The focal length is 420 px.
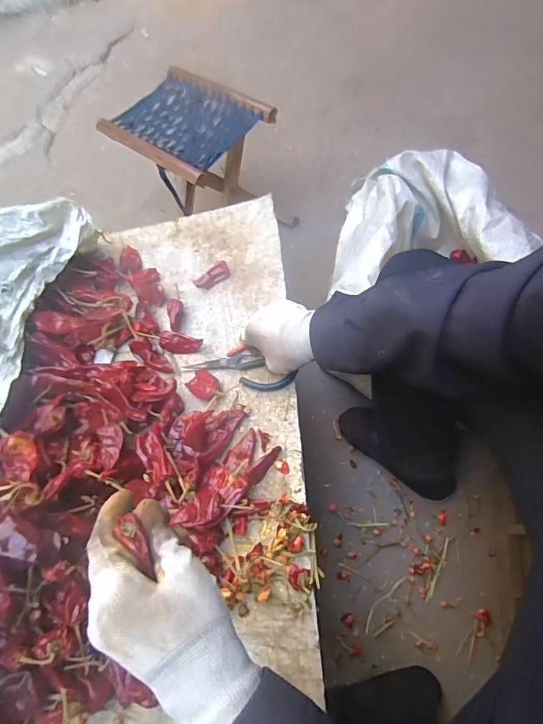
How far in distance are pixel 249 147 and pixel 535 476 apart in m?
1.205

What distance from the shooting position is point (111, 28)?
70.30 inches

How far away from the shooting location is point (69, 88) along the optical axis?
1.627m

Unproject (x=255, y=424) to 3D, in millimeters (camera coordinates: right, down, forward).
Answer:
(-16, 88, 578)

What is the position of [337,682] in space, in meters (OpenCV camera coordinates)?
(0.113, 0.534, 0.675)

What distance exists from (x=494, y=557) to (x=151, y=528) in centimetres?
66.9

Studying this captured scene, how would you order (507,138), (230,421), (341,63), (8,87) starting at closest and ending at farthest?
1. (230,421)
2. (507,138)
3. (341,63)
4. (8,87)

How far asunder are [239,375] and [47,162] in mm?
1329

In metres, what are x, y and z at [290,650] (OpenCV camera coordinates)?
(0.023, 0.312, 0.445)

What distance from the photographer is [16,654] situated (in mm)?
429

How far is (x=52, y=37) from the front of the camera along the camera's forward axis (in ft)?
5.828

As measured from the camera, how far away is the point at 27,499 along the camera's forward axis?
425 mm

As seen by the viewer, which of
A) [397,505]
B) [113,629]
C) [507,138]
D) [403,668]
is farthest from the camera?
[507,138]

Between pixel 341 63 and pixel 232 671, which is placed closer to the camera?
pixel 232 671

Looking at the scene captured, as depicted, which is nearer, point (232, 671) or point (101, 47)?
point (232, 671)

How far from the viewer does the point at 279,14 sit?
65.77 inches

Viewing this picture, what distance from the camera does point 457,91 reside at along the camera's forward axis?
121.8 cm

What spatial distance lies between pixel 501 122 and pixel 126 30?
1525mm

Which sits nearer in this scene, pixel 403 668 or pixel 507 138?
pixel 403 668

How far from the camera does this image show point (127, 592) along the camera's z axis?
0.265 meters

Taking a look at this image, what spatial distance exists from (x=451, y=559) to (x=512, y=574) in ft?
0.334

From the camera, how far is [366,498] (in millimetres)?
789

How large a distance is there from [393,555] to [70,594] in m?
0.524
